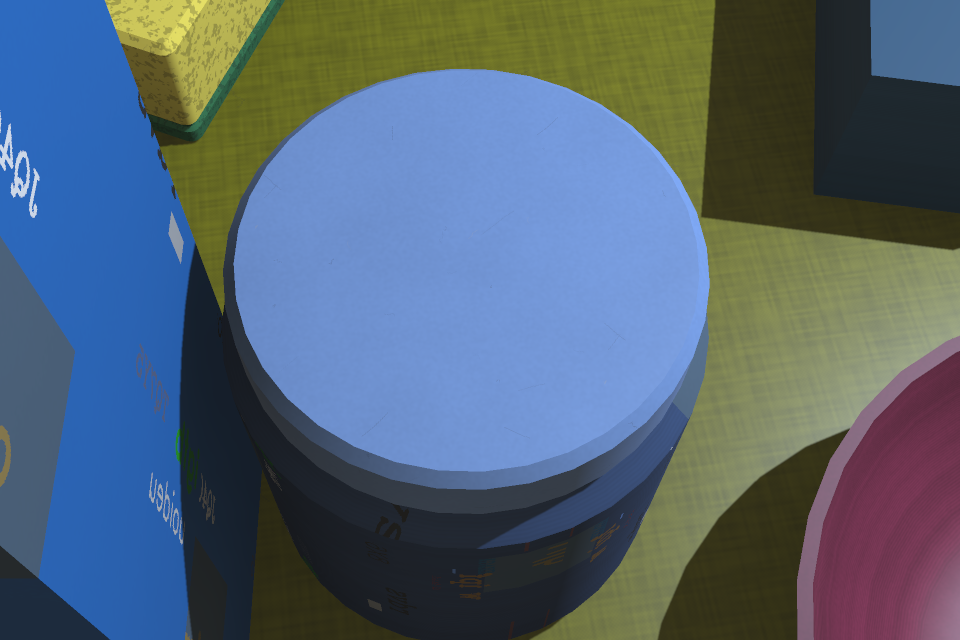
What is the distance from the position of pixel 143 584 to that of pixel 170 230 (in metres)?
0.053

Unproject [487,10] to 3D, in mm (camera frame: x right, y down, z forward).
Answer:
(2, -88, 331)

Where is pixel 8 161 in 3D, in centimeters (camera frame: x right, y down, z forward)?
(-4.6, -1.5, 11.4)

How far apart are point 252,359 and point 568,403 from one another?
0.156 feet

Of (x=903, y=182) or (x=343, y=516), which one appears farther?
(x=903, y=182)

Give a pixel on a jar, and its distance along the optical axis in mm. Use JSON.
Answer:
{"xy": [464, 345], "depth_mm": 176}

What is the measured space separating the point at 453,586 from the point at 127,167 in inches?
3.61

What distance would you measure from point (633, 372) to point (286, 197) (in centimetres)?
6.2

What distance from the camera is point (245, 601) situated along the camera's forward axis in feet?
0.798

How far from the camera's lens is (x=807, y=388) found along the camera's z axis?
278 millimetres

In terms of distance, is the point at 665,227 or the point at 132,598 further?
the point at 665,227

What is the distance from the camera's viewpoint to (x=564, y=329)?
0.178 m

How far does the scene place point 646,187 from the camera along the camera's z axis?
0.190 metres

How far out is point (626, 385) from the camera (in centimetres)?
17.4

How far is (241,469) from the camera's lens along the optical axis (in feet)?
0.785

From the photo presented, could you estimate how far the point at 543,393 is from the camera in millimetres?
173

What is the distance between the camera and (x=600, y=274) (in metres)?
0.183

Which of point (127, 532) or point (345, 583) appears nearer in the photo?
point (127, 532)
